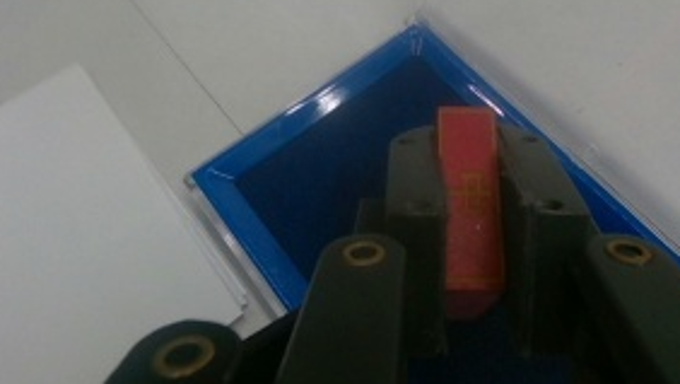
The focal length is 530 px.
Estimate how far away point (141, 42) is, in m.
0.18
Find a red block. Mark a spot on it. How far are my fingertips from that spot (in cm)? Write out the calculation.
Where the fingertips would meet: pixel (457, 170), depth: about 11.2 cm
Red block: pixel (471, 213), depth: about 9.1 cm
Forward = object depth - fingertip depth = 9.1 - 11.2 = -2.1 cm
Right of the fingertips: about 0.1 cm
Down from the fingertips: about 0.6 cm
Straight-line distance = sqrt(forward^2 + right^2 + down^2) = sqrt((-2.1)^2 + 0.1^2 + 0.6^2) = 2.2 cm
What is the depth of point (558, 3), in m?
0.19
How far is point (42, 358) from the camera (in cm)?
13.5
